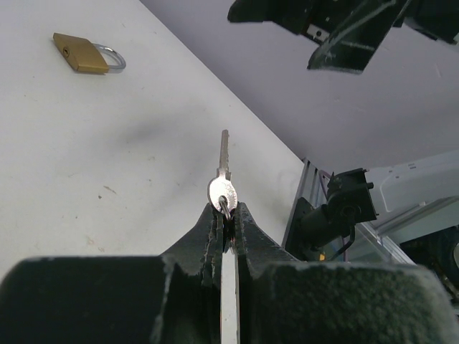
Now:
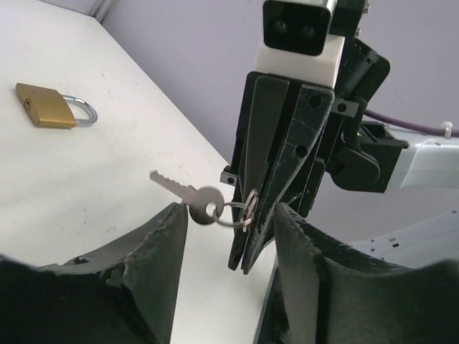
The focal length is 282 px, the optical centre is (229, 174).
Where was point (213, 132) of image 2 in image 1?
[232, 78]
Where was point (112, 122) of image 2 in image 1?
[138, 69]
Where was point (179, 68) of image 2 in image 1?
[195, 15]
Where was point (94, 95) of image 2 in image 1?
[119, 44]
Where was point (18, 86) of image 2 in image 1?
[55, 36]
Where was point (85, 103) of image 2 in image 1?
[113, 51]
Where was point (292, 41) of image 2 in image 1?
moved
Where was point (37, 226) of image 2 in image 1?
[92, 152]
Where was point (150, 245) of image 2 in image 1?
on the gripper
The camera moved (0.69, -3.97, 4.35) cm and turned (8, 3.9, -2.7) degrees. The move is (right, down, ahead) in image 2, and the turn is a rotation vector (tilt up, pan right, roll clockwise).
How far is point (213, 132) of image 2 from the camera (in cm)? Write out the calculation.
In image 1: (232, 78)
Lens distortion: small
Corrected for the turn = (232, 78) rotated by (-8, -3.9, 2.7) degrees = (216, 120)
Disparity in y = 120 − 132 = -12 px
Pixels from centre = 120 − 174 = -54 px
Depth = (focal length × move down − pixels from centre × move ahead) ÷ disparity = (282 × (-3.97) − (-54) × 4.35) ÷ (-12) = (-1119.54 − (-234.9)) ÷ (-12) = -884.64 ÷ (-12) = 73.7 cm
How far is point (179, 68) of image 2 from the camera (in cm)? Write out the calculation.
In image 1: (195, 15)
Lens distortion: small
Corrected for the turn = (195, 15) rotated by (-8, -3.9, 2.7) degrees = (184, 60)
Disparity in y = 60 − 68 = -8 px, too small to triangulate
Estimated depth ≈ 71.1 cm
